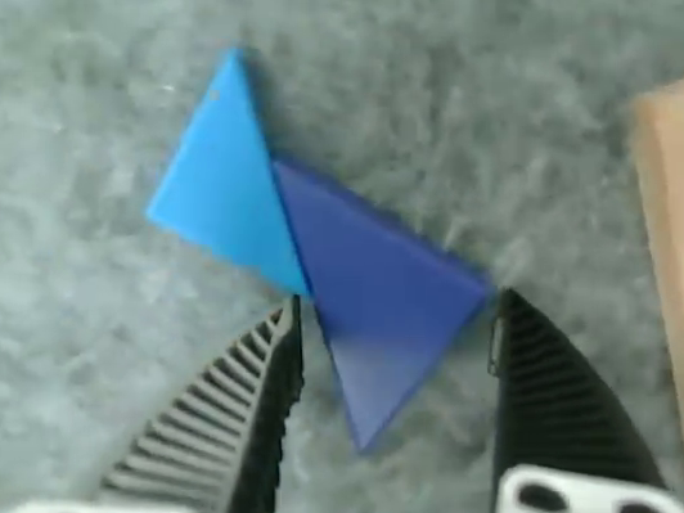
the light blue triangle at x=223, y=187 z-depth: 11 centimetres
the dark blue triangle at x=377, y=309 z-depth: 12 centimetres
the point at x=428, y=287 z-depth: 12 centimetres
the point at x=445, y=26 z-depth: 11 centimetres
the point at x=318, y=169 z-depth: 12 centimetres
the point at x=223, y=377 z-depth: 10 centimetres
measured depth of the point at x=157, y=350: 13 centimetres
